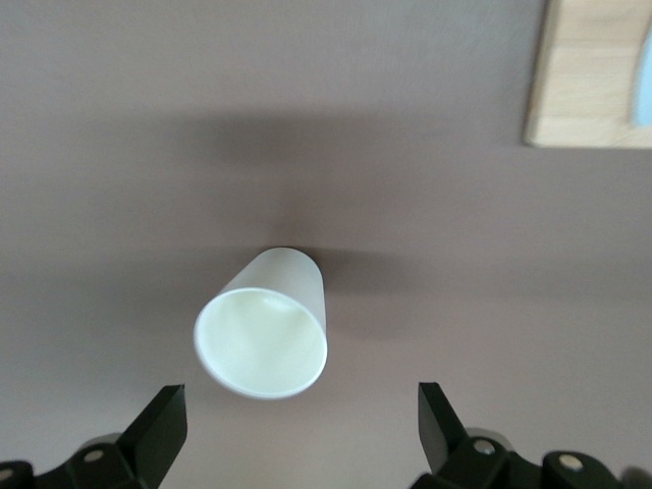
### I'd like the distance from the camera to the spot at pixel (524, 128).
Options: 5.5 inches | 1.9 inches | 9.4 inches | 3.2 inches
9.4 inches

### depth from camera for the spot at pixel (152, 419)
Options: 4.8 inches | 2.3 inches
4.8 inches

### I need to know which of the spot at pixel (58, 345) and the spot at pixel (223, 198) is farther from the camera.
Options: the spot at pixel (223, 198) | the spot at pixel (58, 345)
the spot at pixel (58, 345)

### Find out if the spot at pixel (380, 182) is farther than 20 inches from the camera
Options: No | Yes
No

